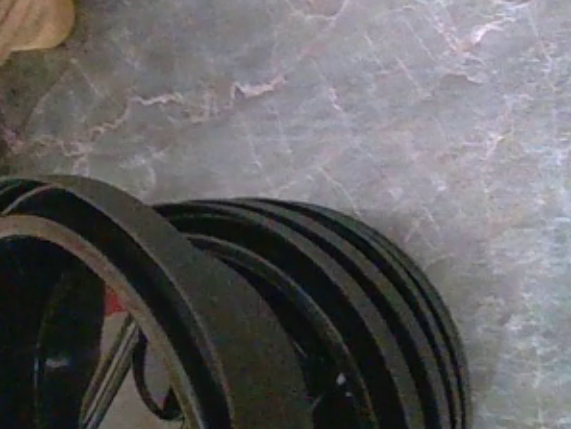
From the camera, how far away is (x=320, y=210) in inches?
6.52

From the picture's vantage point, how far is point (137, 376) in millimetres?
146

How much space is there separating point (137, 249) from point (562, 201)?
0.118 metres

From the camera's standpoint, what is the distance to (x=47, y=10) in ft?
0.684

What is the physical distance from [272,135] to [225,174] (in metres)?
0.017

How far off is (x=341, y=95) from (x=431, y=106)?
2.4 cm

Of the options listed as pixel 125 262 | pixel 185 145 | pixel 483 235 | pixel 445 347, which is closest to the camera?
pixel 125 262

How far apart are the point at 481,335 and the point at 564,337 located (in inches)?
0.75

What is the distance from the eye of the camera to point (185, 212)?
0.138 meters

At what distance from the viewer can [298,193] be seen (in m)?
0.203

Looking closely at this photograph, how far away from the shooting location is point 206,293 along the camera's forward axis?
0.090m

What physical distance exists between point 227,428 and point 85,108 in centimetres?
16.8

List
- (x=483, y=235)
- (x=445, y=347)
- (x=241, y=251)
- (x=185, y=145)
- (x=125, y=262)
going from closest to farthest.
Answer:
(x=125, y=262) → (x=241, y=251) → (x=445, y=347) → (x=483, y=235) → (x=185, y=145)

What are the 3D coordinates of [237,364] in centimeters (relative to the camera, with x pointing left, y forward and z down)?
(0.6, 8.6, 1.7)

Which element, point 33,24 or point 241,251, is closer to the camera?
point 241,251

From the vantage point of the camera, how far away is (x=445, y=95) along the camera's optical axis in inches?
7.44

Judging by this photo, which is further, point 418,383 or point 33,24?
point 33,24

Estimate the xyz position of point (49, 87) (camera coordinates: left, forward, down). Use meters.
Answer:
(0.075, 0.237, -0.040)

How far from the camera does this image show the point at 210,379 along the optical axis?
0.085m

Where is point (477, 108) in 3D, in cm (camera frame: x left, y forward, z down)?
(-4.7, 18.6, -2.6)

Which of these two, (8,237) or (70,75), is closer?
(8,237)

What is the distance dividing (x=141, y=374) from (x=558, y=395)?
0.320 ft

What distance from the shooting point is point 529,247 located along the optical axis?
0.591ft
